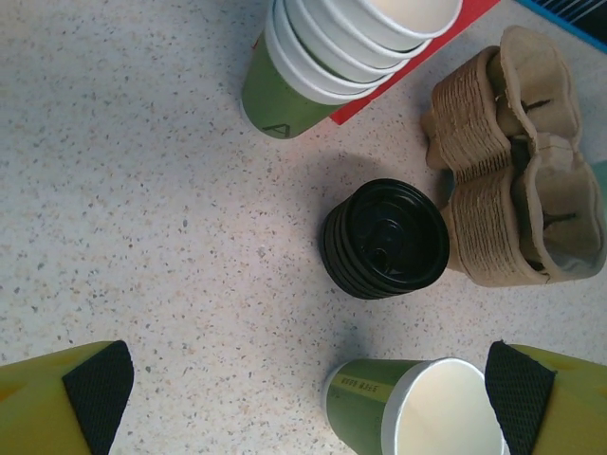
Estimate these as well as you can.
From the viewpoint of this photo, pixel column 136, row 234 is 0.263 meters away.
From the camera's viewpoint, the closer of pixel column 149, row 303 and pixel column 229, row 188 is pixel column 149, row 303.
Between pixel column 512, row 291 and pixel column 245, row 102, the object deeper in the scene is pixel column 512, row 291.
The real-world distance between pixel column 229, row 188 and pixel column 149, row 303 is approximately 0.107 meters.
The range from the camera to pixel column 511, row 263 is 0.293 meters.
The image puts pixel column 558, row 376 at a depth of 0.070 meters.
